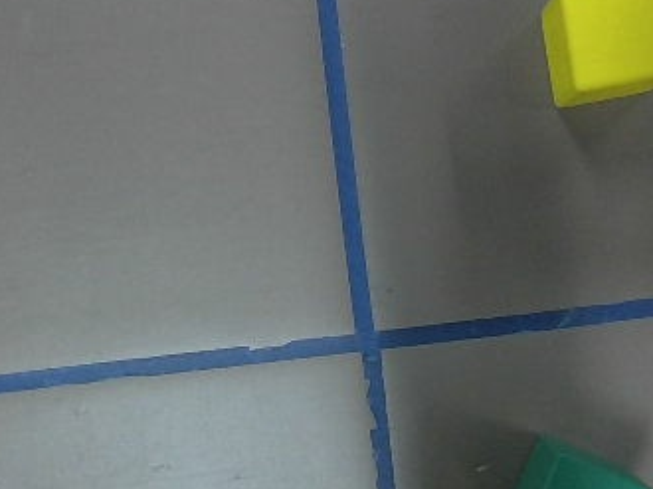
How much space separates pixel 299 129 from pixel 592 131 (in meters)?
0.149

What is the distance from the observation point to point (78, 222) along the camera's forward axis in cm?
48.4

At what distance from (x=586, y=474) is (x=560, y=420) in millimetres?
54

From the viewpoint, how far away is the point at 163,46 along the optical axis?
19.07 inches

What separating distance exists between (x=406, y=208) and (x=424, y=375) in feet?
0.286

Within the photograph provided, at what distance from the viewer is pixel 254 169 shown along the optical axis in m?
0.482

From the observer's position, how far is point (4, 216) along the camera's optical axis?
1.592ft

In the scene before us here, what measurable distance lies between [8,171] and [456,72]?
23.8 centimetres

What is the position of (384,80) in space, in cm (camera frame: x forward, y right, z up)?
(48.1, 3.0, 8.3)

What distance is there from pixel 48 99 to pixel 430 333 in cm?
23.3

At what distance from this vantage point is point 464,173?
479 mm

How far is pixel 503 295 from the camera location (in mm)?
478

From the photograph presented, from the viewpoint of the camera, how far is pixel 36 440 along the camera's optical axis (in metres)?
0.483

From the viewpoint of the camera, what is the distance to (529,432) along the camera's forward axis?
477mm

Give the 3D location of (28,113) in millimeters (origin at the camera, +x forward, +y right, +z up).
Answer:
(486, -155, 68)

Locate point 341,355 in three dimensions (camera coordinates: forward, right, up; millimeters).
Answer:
(480, 8, -58)

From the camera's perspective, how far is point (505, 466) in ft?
1.564

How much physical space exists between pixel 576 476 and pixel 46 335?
0.280 meters
